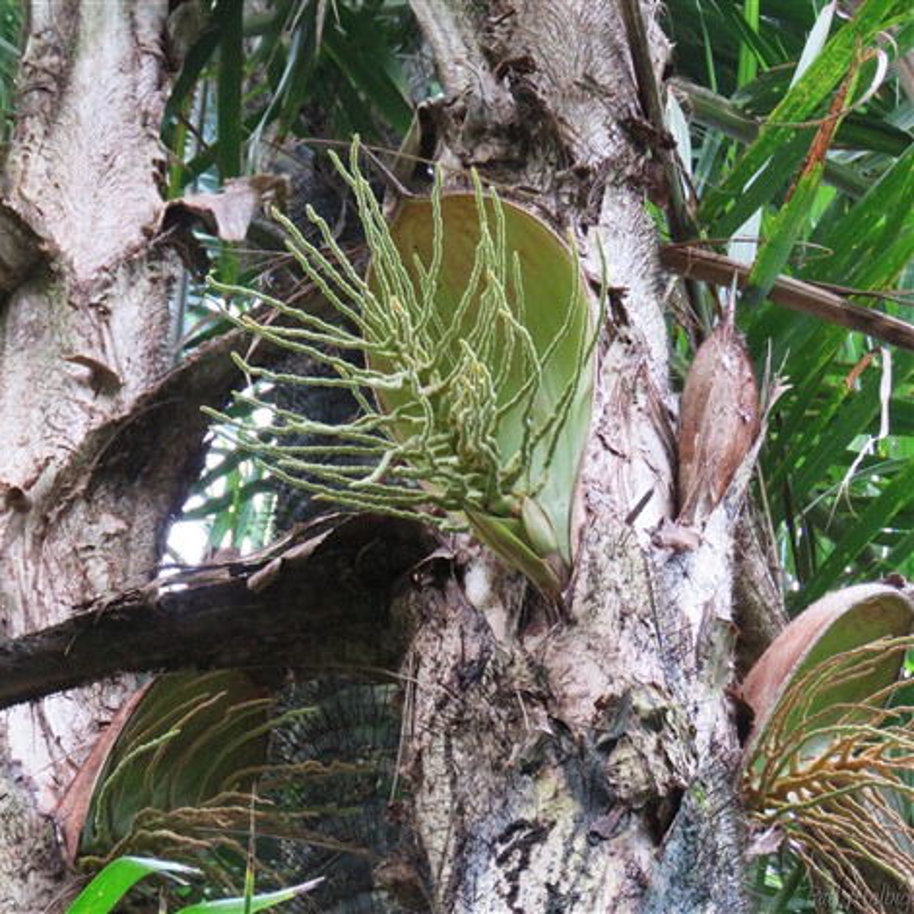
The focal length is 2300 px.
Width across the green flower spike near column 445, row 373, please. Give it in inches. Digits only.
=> 13.2
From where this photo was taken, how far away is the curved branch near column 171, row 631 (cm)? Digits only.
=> 220.8
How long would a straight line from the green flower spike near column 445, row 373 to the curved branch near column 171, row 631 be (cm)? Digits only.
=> 37.2
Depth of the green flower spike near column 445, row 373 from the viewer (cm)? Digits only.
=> 209.7
